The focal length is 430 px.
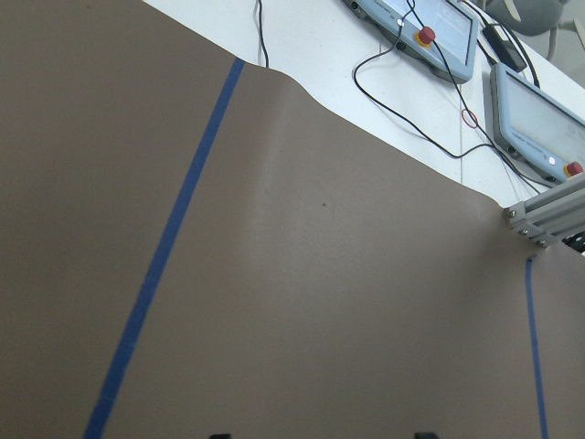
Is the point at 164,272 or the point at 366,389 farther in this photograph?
the point at 366,389

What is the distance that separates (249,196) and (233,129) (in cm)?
6.7

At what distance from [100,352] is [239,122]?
225 millimetres

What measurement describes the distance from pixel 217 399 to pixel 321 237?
0.163 m

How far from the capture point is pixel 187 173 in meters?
0.344

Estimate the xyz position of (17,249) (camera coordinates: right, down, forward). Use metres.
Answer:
(-0.172, 0.017, 0.266)

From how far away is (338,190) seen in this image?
415 mm

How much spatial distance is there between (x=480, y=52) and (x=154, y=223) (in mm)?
872

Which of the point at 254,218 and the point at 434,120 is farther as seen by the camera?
the point at 434,120

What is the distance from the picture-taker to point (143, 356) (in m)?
0.276

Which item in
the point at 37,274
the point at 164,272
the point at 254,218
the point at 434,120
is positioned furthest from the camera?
the point at 434,120

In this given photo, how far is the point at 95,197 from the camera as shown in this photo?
0.990 ft

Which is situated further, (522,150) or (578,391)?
(522,150)

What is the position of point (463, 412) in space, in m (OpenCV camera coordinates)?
(0.153, 0.171, 0.379)

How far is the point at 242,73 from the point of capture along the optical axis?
0.416m

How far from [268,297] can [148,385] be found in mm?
107

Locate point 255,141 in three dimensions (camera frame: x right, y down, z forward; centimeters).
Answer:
(-3.4, -7.4, 39.1)

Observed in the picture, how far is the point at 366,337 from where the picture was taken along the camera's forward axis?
363 mm

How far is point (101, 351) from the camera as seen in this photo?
26.6 centimetres

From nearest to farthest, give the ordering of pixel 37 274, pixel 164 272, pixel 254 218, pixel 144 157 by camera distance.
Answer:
1. pixel 37 274
2. pixel 164 272
3. pixel 144 157
4. pixel 254 218

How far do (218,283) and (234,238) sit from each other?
0.133 ft

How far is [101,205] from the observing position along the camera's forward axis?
0.987 ft

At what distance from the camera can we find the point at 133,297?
0.287 metres
